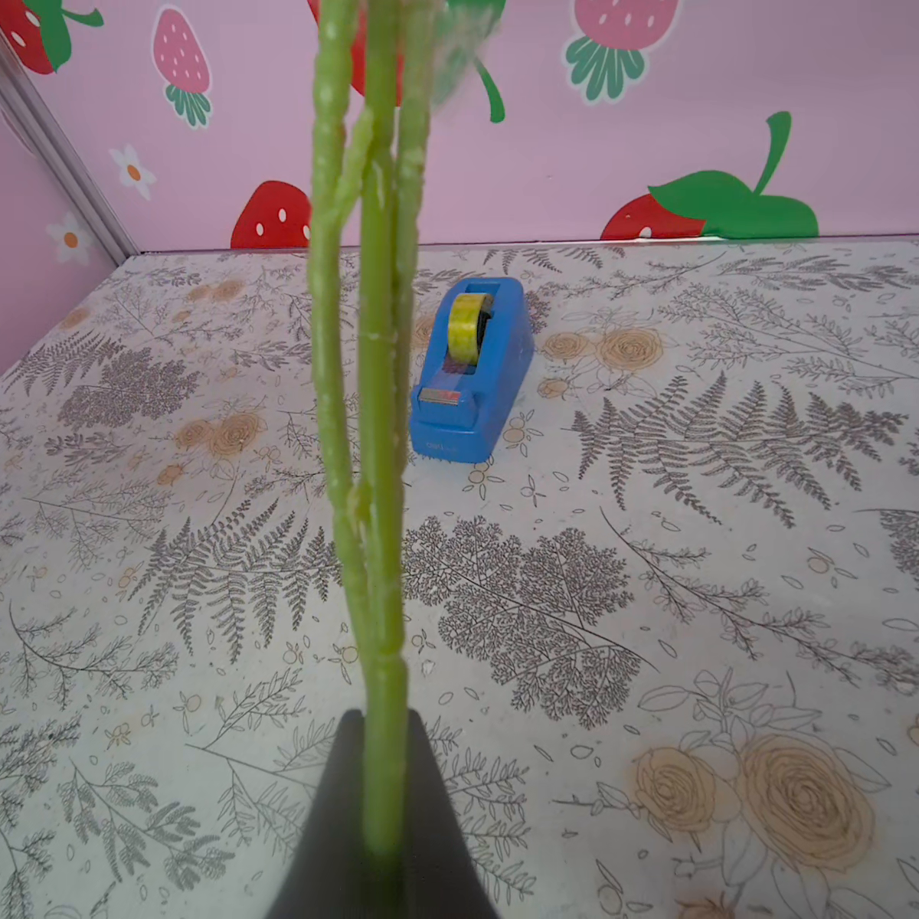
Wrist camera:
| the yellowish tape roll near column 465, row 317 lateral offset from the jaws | 1.9 inches right |
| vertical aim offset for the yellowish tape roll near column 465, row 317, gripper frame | 0.6 inches up |
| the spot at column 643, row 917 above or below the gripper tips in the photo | below |
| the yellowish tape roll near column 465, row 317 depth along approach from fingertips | 10.1 inches |
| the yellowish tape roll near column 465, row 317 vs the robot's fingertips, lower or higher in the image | higher |
